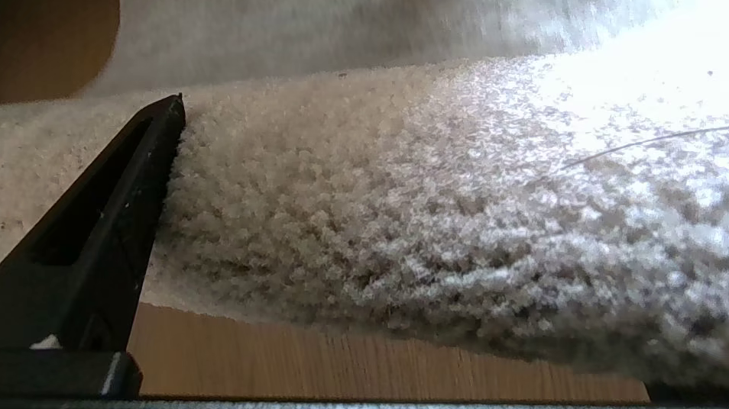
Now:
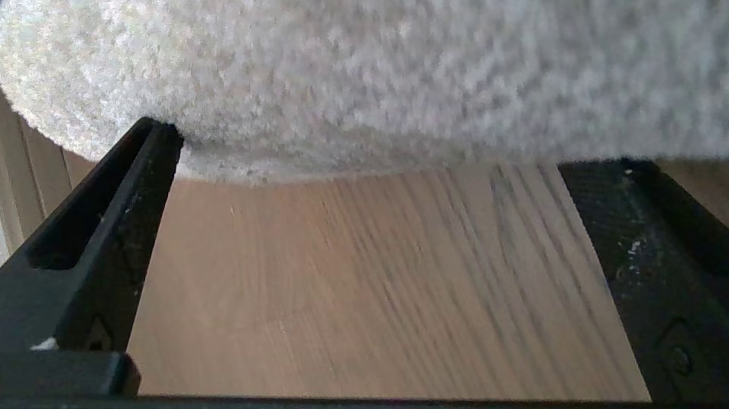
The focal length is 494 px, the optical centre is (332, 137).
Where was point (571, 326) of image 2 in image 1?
out of view
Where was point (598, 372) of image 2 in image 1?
out of view
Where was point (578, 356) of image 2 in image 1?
out of view
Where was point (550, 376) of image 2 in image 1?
out of view
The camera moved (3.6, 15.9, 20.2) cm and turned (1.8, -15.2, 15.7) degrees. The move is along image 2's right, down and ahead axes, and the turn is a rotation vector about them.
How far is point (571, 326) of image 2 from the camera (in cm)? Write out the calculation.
Same point in image 1: out of view, so can't triangulate
Depth ≈ 12.7 cm
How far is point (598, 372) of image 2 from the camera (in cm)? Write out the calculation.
Same point in image 1: out of view, so can't triangulate
Depth ≈ 12.4 cm
